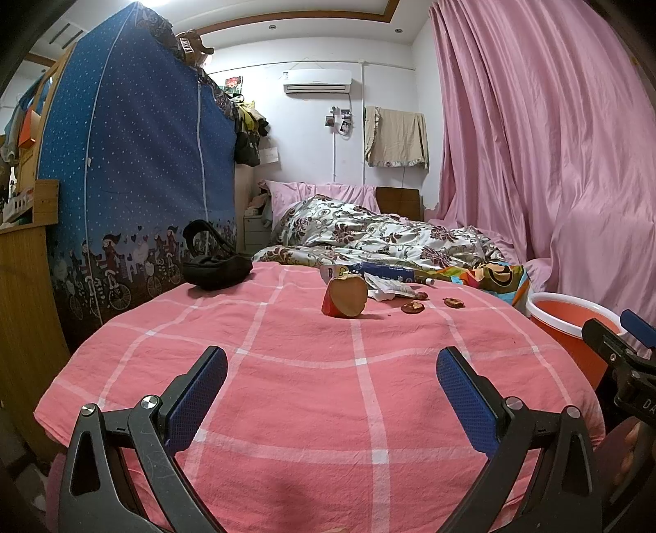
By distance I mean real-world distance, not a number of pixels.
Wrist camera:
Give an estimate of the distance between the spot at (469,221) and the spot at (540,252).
around 73 cm
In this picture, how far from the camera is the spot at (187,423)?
around 7 cm
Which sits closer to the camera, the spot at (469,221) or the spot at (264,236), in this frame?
the spot at (469,221)
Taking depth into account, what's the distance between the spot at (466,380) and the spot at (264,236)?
around 238 cm
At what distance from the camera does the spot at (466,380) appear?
around 8 cm
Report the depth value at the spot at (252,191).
around 254 cm
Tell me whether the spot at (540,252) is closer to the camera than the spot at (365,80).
yes
